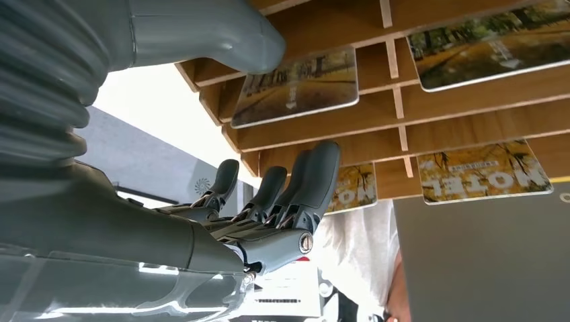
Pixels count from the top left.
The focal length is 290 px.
The depth of point (439,282) is 9.5 in.
Relative to the camera, point (569,221) sits at a depth of 9.1 in.
The estimated depth of point (253,119) from the camera is 4.3 in.
Looking at point (505,130) and point (516,241), what sits nearer the lens is point (505,130).
In this image, the depth of point (552,239) is roughly 9.0 in.
The 3D distance between point (439,282) and point (458,248) comes to 1.3 in.
The segment joining point (253,119) and point (505,130) has a length of 4.8 in.
